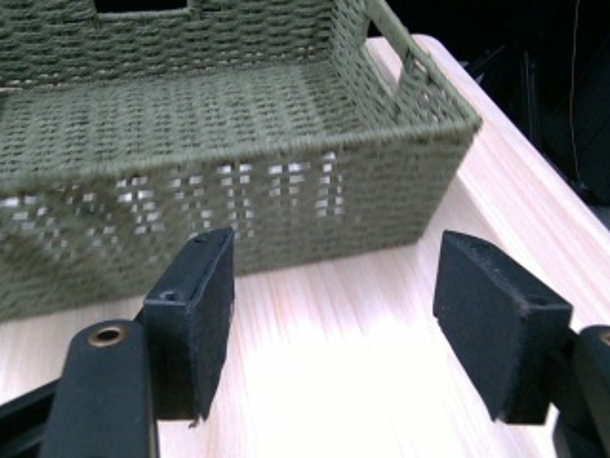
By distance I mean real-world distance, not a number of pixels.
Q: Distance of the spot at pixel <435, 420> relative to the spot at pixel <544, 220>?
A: 7.9 in.
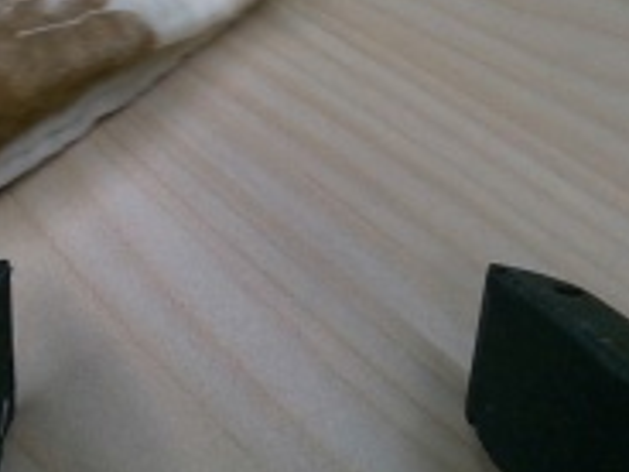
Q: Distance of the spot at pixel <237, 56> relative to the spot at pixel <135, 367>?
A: 2.6 in.
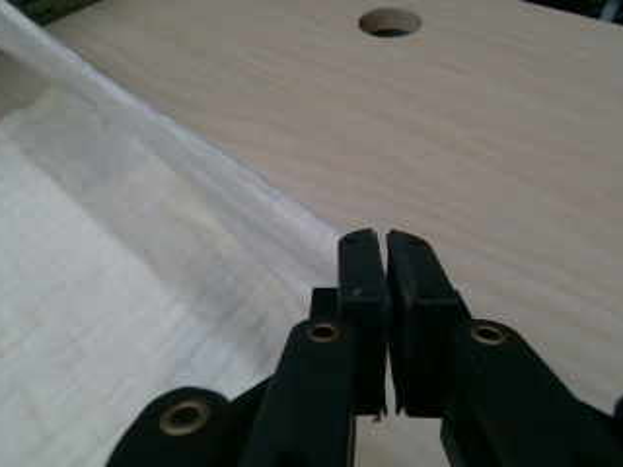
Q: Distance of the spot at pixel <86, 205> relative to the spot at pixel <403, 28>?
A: 10.6 in.
